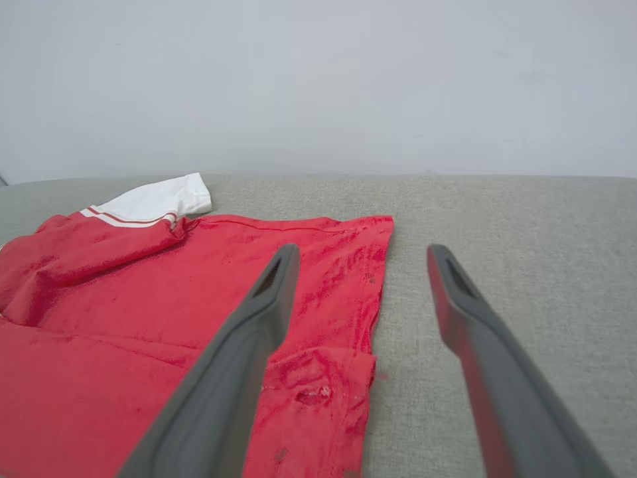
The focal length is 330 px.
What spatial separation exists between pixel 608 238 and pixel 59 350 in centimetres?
44.4

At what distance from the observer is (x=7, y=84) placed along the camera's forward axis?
0.681 meters

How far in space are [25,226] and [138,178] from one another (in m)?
0.149

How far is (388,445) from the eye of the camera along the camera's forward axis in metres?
0.166

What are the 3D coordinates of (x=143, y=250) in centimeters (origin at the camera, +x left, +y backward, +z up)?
(15.7, -31.2, -1.0)

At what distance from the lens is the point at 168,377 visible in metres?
0.217

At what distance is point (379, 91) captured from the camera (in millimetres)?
492

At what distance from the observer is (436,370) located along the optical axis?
18.9 centimetres

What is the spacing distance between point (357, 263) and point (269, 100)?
1.308ft

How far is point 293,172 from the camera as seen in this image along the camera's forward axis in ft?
2.061

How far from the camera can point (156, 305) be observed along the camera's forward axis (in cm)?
26.9

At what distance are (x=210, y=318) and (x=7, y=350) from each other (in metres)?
0.160

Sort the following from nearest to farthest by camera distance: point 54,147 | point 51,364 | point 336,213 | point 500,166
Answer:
point 51,364 → point 336,213 → point 500,166 → point 54,147

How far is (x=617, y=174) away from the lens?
1.524 ft

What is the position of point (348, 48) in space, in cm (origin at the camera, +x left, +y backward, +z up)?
(-4.3, -46.5, 28.0)

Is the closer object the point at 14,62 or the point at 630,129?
the point at 630,129

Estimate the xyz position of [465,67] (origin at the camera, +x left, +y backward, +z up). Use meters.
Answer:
(-0.211, -0.438, 0.249)

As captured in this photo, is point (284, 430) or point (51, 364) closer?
point (284, 430)

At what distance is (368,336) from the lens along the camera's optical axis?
0.681ft

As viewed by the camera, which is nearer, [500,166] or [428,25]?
[428,25]

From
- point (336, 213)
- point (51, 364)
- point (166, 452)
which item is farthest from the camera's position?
point (336, 213)

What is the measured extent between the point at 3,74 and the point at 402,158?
2.599 feet

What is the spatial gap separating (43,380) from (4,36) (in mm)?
706
